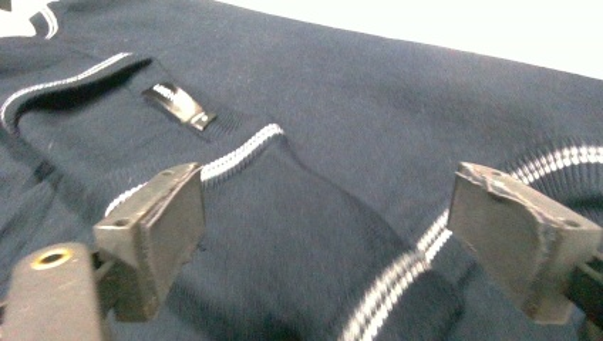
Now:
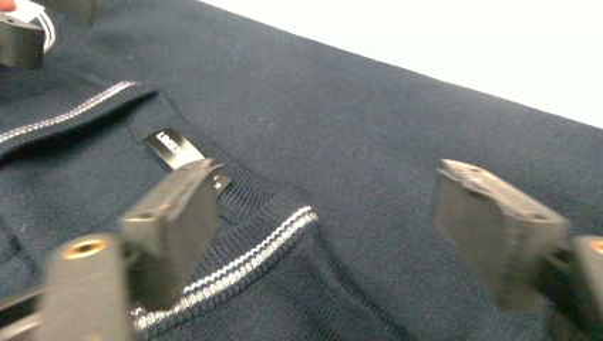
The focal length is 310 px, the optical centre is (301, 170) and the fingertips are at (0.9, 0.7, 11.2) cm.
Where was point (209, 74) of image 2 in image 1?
[196, 47]
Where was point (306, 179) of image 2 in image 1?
[277, 114]
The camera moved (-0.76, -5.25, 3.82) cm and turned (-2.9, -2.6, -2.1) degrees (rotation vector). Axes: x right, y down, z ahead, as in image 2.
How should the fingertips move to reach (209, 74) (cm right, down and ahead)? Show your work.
In image 1: (196, 47)
Lens distortion: small
Corrected for the turn = (196, 47) rotated by (2.9, 2.6, 2.1) degrees = (214, 27)
Disparity in y = 27 − 74 = -47 px
Pixels from centre = 27 − 170 = -143 px
Depth = (focal length × move down − pixels from centre × move ahead) / disparity = (310 × (-5.25) − (-143) × 3.82) / (-47) = (-1627.5 − (-546.26)) / (-47) = -1081.24 / (-47) = 23.0 cm
Right of the camera = (x − centre x) × depth / focal length = (209 − 301) × 23.0 / 310 = -6.8 cm
Down from the camera = (y − centre y) × depth / focal length = (74 − 170) × 23.0 / 310 = -7.1 cm
From the fingertips = (right, down, depth) − fingertips = (-6.8, -7.1, 23.0) − (0.9, 0.7, 11.2) = (-7.7, -7.8, 11.8) cm
If I closed now, would that point be between the fingertips? no
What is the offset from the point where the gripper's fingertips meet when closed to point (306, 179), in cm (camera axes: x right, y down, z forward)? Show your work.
In image 1: (277, 114)
Lens distortion: small
Corrected for the turn = (277, 114) rotated by (2.9, 2.6, 2.1) degrees = (293, 97)
Disparity in y = 97 − 179 = -82 px
Pixels from centre = 97 − 170 = -73 px
Depth = (focal length × move down − pixels from centre × move ahead) / disparity = (310 × (-5.25) − (-73) × 3.82) / (-82) = (-1627.5 − (-278.86)) / (-82) = -1348.64 / (-82) = 16.4 cm
Right of the camera = (x − centre x) × depth / focal length = (306 − 301) × 16.4 / 310 = 0.3 cm
Down from the camera = (y − centre y) × depth / focal length = (179 − 170) × 16.4 / 310 = 0.5 cm
From the fingertips = (right, down, depth) − fingertips = (0.3, 0.5, 16.4) − (0.9, 0.7, 11.2) = (-0.6, -0.2, 5.2) cm
If I closed now, would that point be between the fingertips? no
